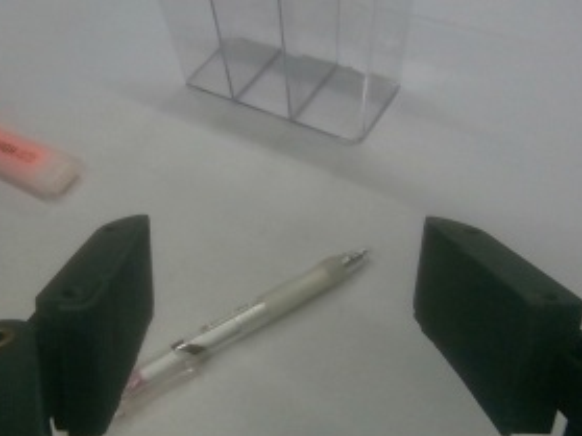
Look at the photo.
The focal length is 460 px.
Estimate how far from the lens the translucent pen located at (245, 318) is. [centimetres] No need to be exact. Write numbers in words. Answer: twenty centimetres
How far back from the lens is pixel (307, 90)? [centimetres] No need to be exact. Write numbers in words. Answer: twenty-four centimetres
distance from camera to pixel (293, 163)? [centimetres] No need to be exact. Write numbers in words. Answer: twenty-five centimetres
Which of pixel (40, 209) or pixel (437, 57) is the shorter distance from the camera? Answer: pixel (40, 209)
Check the photo: how much farther is pixel (578, 215) than pixel (545, 305)? [centimetres] No need to be exact. Write numbers in words. Answer: fifteen centimetres
How far does the camera sit from pixel (305, 7)? [centimetres] No need to be exact. Write numbers in words. Answer: twenty centimetres
